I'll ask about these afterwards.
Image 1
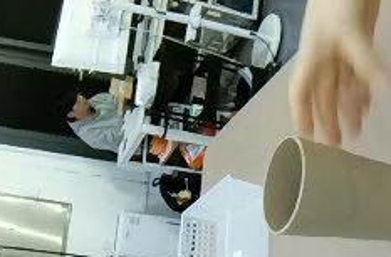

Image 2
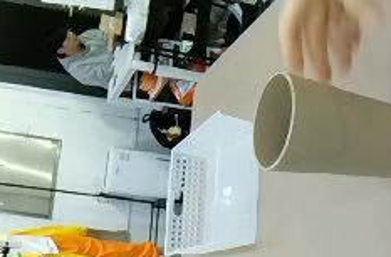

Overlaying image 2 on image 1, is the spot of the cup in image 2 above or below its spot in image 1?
above
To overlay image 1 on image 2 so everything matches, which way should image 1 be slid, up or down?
up
